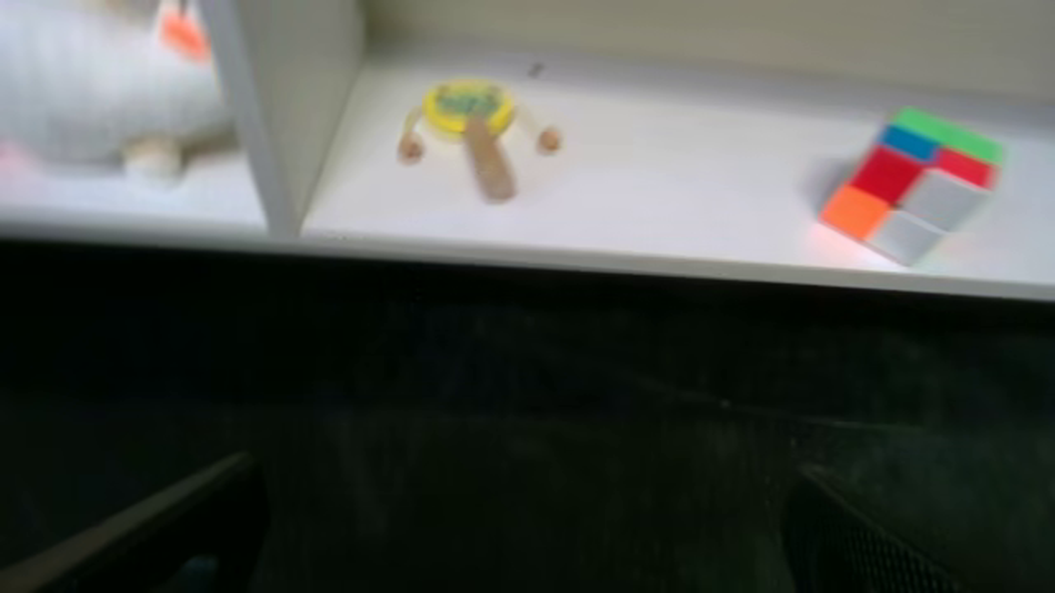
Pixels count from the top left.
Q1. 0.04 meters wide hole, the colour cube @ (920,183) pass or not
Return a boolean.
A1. False

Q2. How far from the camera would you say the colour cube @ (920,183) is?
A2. 24.5 centimeters

